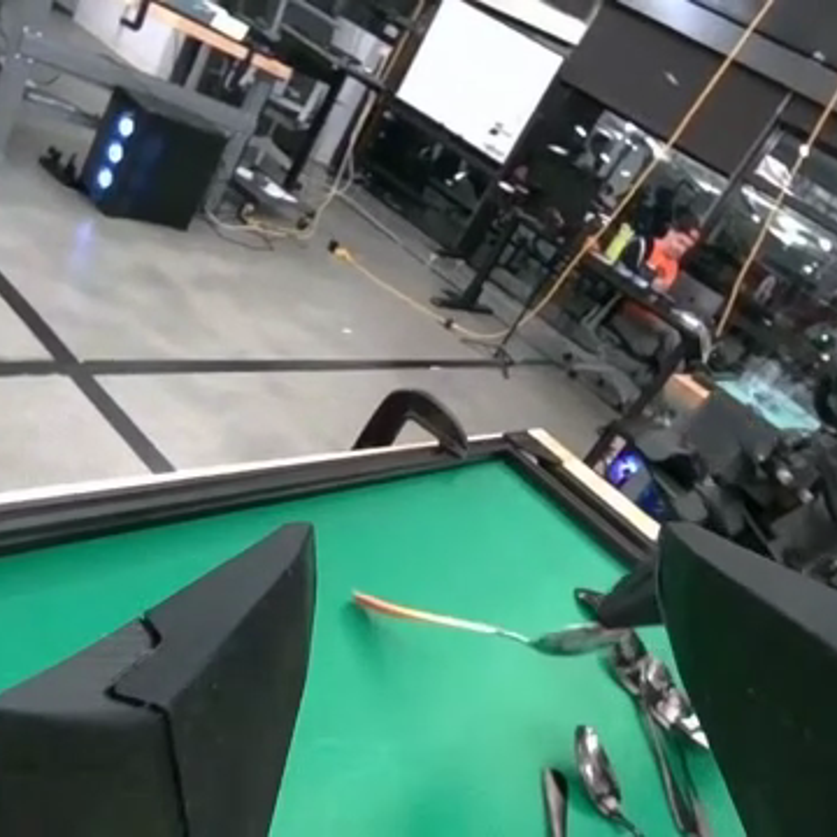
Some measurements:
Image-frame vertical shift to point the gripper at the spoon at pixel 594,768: down
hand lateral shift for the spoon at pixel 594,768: right: 3.7 in
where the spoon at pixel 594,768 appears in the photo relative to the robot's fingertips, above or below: below
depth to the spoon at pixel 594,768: 17.8 in
